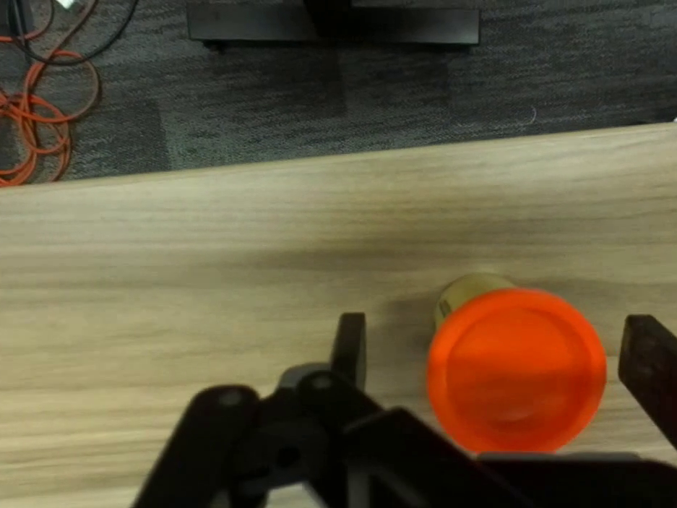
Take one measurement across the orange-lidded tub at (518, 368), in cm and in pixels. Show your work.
Real size ≈ 5.1 cm
Edge pixels: (428, 354), (605, 383)
Apparent size = √((605 − 428)² + (383 − 354)²) = 179 px
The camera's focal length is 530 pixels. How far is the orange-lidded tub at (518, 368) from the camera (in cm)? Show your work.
Distance = focal length × real size ÷ apparent size = 530 × 5.1 ÷ 179 = 15.1 cm
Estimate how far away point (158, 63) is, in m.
1.195
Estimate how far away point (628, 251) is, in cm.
20.1
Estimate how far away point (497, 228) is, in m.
0.198
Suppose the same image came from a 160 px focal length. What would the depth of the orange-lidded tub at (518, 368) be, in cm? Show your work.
Distance = focal length × real size ÷ apparent size = 160 × 5.1 ÷ 179 = 4.6 cm
